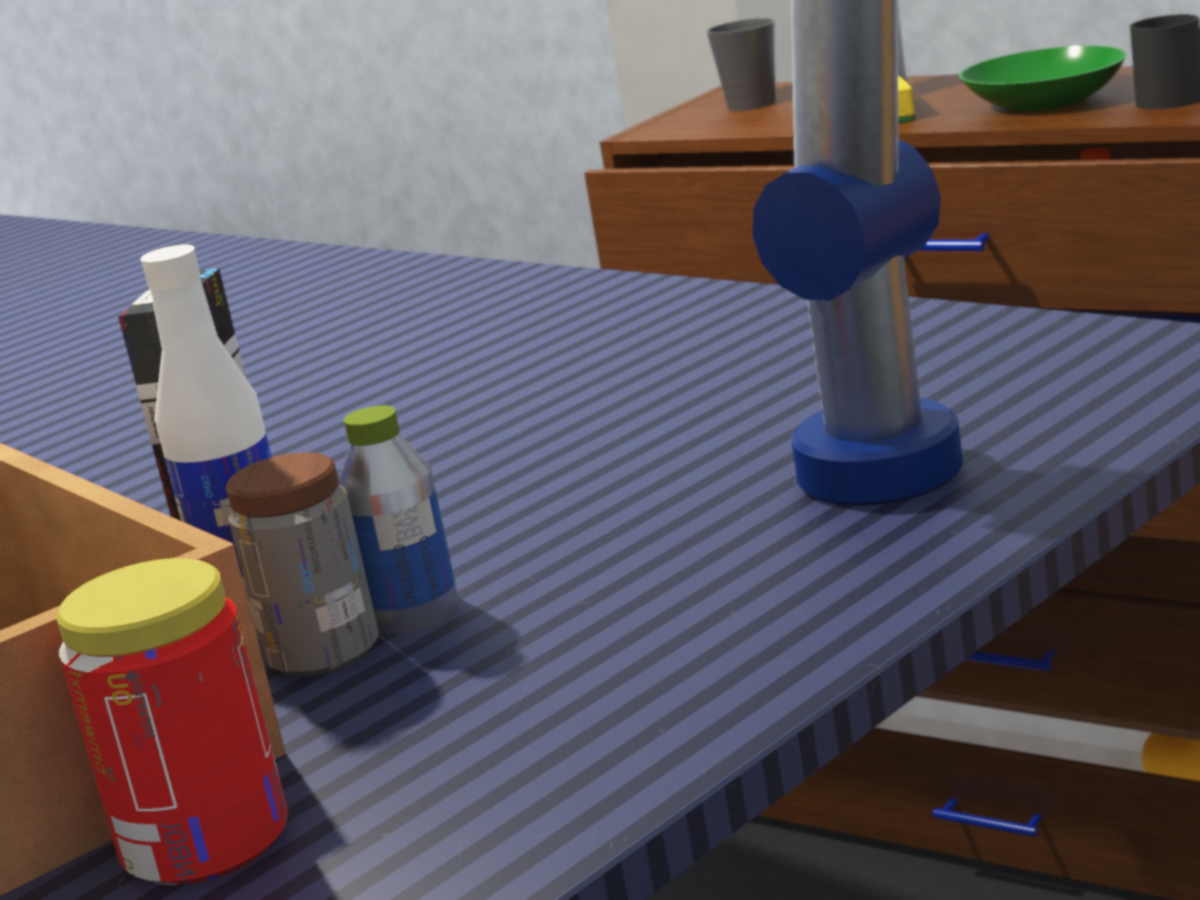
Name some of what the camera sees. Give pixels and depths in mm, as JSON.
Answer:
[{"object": "jar", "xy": [171, 720], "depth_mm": 888}]

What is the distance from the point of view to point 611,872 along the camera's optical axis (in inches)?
34.59

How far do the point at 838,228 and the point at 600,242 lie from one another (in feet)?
3.710

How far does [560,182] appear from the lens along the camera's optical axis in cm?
492.2

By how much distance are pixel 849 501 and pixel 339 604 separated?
12.60 inches

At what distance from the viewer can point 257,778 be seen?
0.923m

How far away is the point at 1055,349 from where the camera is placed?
141.3cm

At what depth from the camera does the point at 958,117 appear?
2.098m

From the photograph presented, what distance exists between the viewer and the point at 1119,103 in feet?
6.670

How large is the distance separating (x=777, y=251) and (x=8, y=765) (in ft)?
1.737

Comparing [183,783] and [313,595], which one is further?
[313,595]

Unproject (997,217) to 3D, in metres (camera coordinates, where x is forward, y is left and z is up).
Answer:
(1.969, -0.396, 0.231)

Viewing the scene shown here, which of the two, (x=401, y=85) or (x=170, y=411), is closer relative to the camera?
(x=170, y=411)

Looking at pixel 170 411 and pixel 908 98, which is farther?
pixel 908 98

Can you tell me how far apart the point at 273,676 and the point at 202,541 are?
147 millimetres

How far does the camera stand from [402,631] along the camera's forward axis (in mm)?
1145

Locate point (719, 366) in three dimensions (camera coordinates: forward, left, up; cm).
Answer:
(150.5, -9.1, 6.4)

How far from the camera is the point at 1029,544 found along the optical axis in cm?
111.5
